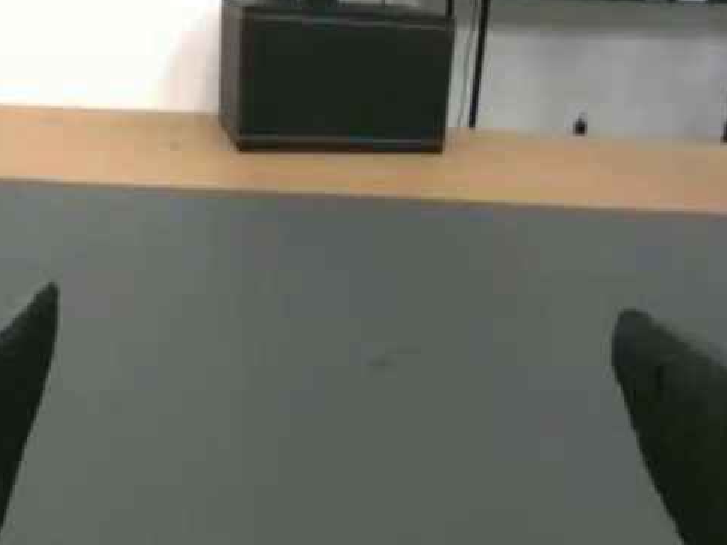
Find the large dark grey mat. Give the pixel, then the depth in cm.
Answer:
(339,390), 31.8 cm

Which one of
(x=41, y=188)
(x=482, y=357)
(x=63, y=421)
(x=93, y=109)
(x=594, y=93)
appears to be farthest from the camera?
(x=594, y=93)

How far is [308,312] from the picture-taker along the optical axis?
1.239 feet

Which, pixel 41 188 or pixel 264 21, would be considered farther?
pixel 264 21

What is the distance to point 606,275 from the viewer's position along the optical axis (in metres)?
0.47

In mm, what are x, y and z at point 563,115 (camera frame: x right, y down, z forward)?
(821, -485, 3197)

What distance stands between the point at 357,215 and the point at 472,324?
0.16 metres

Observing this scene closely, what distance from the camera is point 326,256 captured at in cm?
45.0

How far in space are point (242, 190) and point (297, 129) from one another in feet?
0.38

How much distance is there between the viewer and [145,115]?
74.2 cm

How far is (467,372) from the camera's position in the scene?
1.132ft

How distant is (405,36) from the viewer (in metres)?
0.66

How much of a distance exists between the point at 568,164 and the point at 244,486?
0.53 meters

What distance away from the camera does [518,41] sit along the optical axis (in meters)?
3.08

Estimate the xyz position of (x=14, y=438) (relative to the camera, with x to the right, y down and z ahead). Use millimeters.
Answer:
(-55, 19, 107)

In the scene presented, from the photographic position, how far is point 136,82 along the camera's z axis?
2.490 feet

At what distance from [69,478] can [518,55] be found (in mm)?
3031
